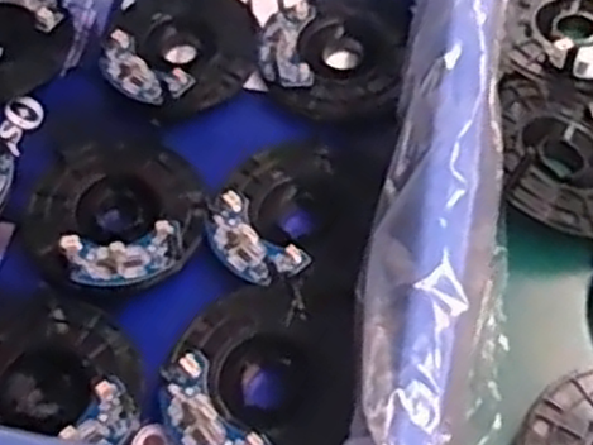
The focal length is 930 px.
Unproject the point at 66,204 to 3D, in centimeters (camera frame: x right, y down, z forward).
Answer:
(-13.2, -1.1, 52.0)

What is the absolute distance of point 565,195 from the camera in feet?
1.584

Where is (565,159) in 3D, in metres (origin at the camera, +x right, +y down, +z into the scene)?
(0.139, -0.033, 0.502)

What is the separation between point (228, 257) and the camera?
1.627 ft

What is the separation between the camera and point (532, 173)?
1.602 feet

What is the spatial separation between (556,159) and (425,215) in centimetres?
17.0

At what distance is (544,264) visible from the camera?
0.488 m

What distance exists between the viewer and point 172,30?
0.598 meters

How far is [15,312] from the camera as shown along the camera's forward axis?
19.10 inches

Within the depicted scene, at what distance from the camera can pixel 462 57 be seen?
39.6cm

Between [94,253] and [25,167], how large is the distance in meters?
0.098

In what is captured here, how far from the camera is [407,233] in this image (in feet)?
1.182

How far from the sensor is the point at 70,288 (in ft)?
1.598

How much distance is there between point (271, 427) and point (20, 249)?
0.180m

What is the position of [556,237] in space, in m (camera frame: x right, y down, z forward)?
(0.130, 0.007, 0.483)
